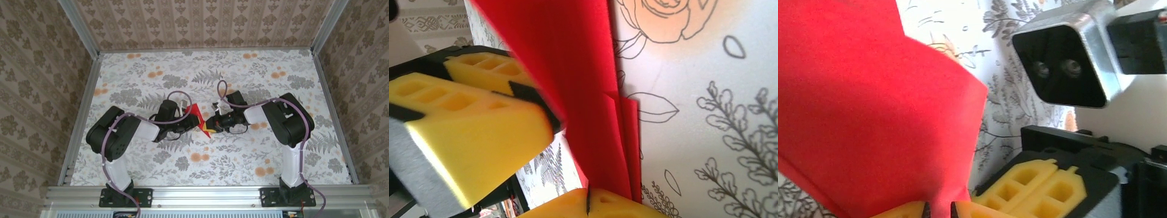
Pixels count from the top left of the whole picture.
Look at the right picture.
You're looking through the wrist camera. How would you move to aim straight at the red paper at (826,75)?
A: left 2.7 centimetres; up 4.8 centimetres
B: left 2.7 centimetres; down 4.8 centimetres
C: right 2.7 centimetres; up 4.8 centimetres
D: right 2.7 centimetres; down 4.8 centimetres
A
